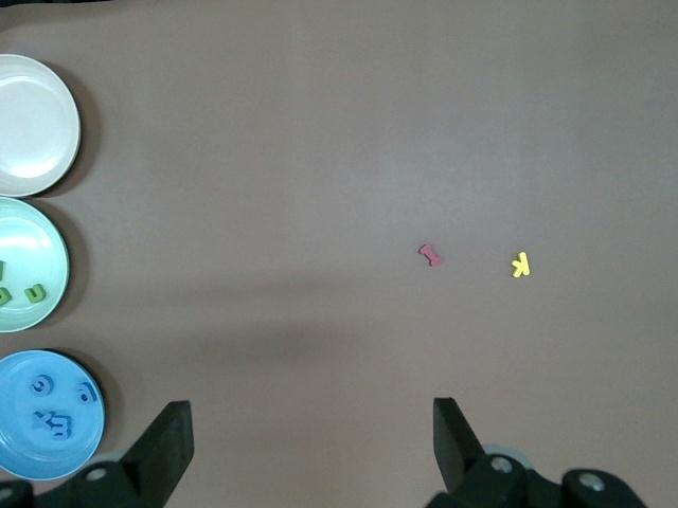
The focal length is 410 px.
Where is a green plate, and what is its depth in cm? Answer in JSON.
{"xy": [33, 237], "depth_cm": 60.4}
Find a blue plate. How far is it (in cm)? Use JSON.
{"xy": [33, 461], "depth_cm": 61.9}
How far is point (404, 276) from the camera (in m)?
0.591
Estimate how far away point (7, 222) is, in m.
0.605
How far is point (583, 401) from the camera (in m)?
0.591
